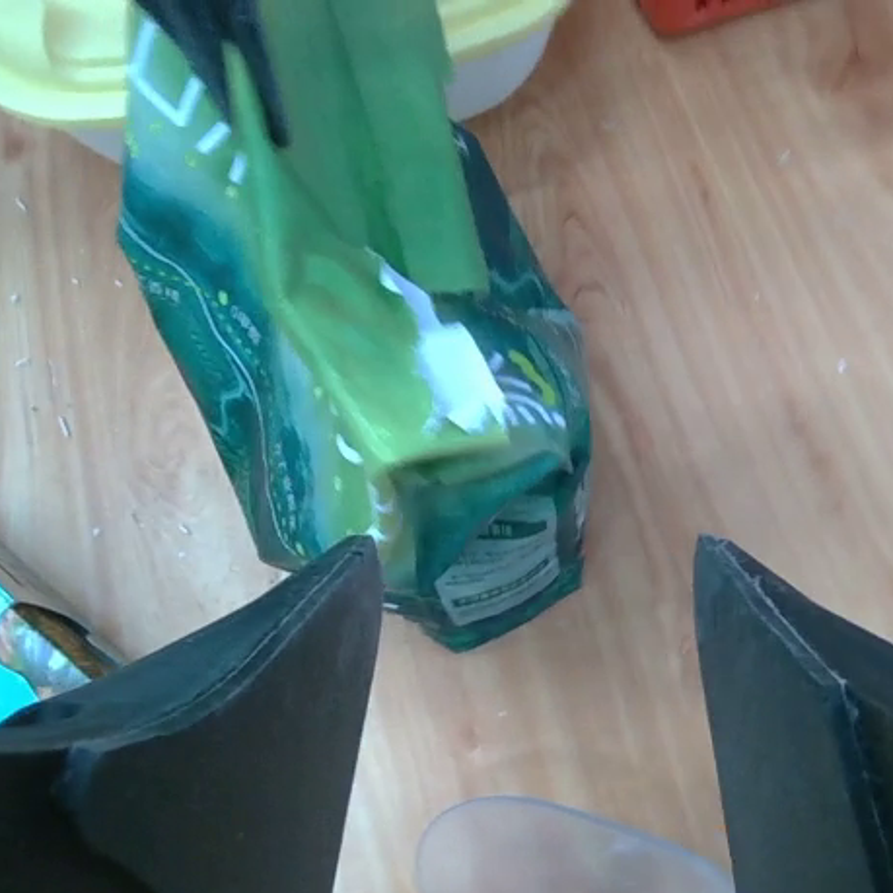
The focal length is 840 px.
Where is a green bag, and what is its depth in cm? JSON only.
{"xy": [368, 325], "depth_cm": 18.3}
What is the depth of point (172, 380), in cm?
38.6
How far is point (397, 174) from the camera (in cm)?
23.9
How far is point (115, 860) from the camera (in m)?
0.058
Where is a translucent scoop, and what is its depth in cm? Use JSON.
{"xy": [534, 866], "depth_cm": 32.6}
